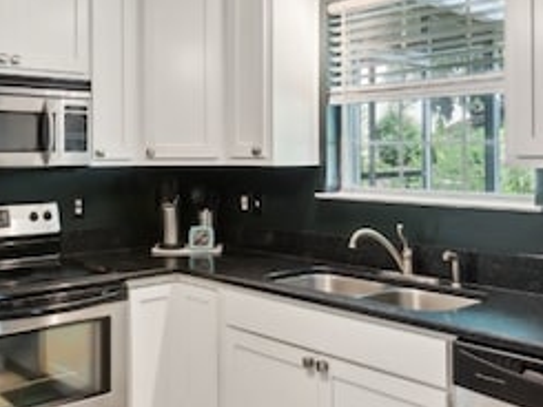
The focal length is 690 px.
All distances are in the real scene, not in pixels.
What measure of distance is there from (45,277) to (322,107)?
4.96 ft

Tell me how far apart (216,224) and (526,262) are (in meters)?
1.63

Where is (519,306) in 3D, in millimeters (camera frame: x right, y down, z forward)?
(793, 334, 2465)

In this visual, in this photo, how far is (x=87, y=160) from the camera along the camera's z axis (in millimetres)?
3082

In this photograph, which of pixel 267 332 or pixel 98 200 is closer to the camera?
pixel 267 332

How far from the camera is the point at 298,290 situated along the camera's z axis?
259cm

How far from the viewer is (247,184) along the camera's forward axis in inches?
143

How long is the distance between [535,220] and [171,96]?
1.66m

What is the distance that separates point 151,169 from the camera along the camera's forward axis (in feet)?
12.2

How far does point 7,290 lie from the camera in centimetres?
244

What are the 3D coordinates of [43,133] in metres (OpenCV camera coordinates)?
(-1.01, -0.31, 2.89)

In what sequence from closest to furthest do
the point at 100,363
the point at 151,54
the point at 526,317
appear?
the point at 526,317 < the point at 100,363 < the point at 151,54

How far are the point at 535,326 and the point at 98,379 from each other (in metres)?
1.61

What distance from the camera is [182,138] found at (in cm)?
331

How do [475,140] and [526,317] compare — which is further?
[475,140]

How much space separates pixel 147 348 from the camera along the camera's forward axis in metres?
2.95

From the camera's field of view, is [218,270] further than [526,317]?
Yes

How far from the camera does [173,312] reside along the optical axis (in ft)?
9.95

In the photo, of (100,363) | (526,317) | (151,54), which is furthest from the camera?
(151,54)

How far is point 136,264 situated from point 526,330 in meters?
1.65

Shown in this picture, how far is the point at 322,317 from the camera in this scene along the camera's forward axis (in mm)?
2500

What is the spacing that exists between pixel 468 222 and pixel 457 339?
797mm

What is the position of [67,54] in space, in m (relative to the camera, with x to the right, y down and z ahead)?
(-0.94, -0.68, 3.01)
